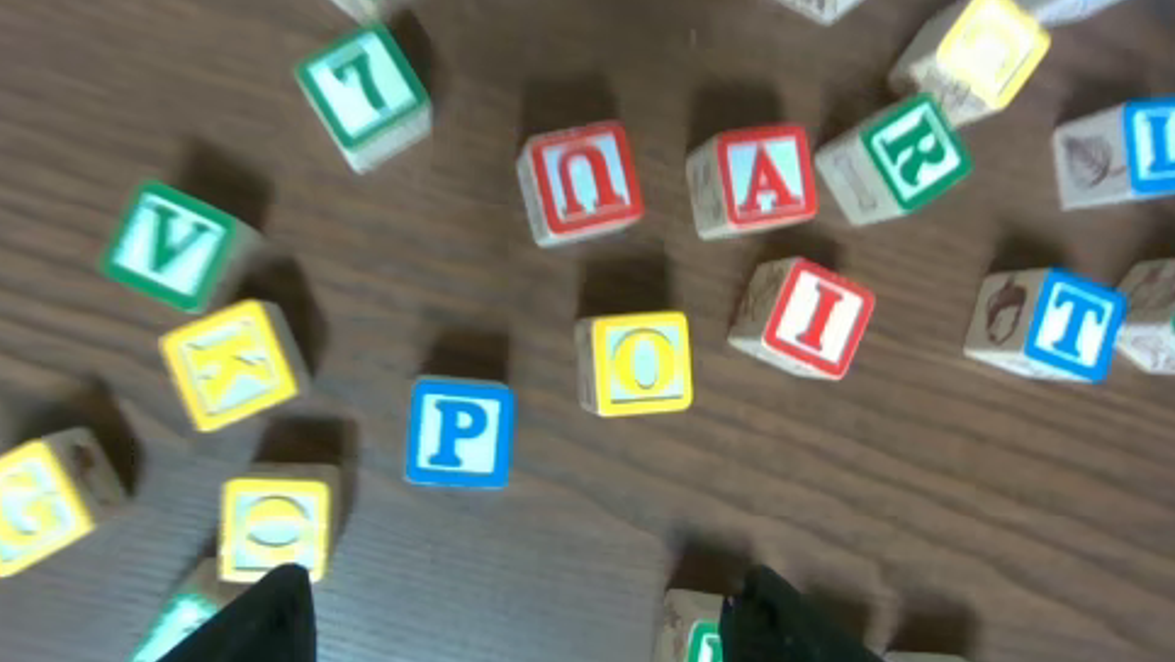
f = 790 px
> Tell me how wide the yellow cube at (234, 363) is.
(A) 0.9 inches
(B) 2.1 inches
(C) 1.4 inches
(C) 1.4 inches
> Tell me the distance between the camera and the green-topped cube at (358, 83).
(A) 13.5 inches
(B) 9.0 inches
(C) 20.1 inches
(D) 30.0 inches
(B) 9.0 inches
